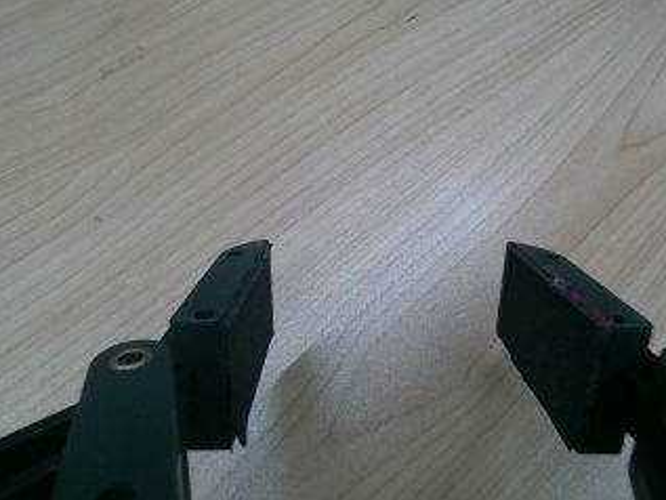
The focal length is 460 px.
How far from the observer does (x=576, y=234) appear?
0.423 feet

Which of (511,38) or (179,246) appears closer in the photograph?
(179,246)

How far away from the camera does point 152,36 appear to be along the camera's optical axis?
215 millimetres

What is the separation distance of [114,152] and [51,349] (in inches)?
3.06

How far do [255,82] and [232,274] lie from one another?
0.127 m

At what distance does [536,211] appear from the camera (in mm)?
135

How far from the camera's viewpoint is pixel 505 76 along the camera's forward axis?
0.172 m

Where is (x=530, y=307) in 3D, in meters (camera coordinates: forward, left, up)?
(0.084, -0.037, -0.011)

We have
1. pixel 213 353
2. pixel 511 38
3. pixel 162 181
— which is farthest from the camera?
pixel 511 38

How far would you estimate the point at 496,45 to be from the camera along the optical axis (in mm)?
185

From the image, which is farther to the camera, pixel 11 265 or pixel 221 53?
pixel 221 53

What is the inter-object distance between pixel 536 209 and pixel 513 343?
0.052 m

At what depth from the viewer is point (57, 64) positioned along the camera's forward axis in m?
0.210

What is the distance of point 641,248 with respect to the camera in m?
0.124

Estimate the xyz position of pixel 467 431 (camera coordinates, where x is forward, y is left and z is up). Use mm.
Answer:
(102, -30, -41)

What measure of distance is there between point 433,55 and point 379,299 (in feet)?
0.375

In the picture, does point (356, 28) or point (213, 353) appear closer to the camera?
point (213, 353)

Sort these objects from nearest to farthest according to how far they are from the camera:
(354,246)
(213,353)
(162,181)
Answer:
(213,353) < (354,246) < (162,181)

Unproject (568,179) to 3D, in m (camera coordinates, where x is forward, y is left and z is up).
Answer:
(0.141, -0.074, 0.022)

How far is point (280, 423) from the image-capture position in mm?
108

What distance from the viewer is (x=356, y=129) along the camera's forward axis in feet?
0.537

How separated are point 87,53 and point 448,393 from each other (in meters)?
0.216

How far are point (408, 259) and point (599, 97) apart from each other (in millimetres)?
98
